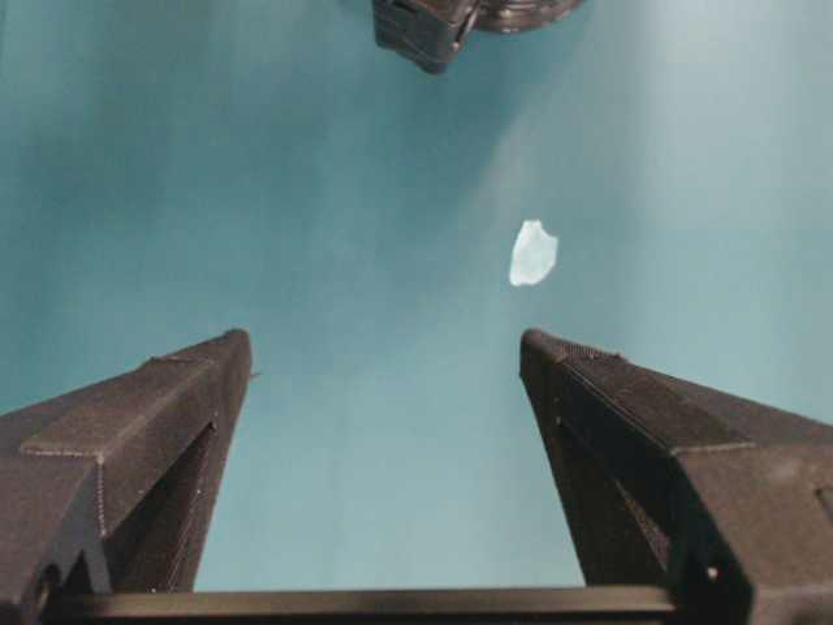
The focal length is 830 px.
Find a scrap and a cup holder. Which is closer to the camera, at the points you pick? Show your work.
Scrap: at (531, 250), depth ≈ 23.4 cm
Cup holder: at (448, 20), depth ≈ 17.2 cm
Compare the depths: 17.2 < 23.4
Closer: cup holder
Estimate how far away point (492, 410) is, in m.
0.230
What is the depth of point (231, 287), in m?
0.234
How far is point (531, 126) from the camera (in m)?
0.236
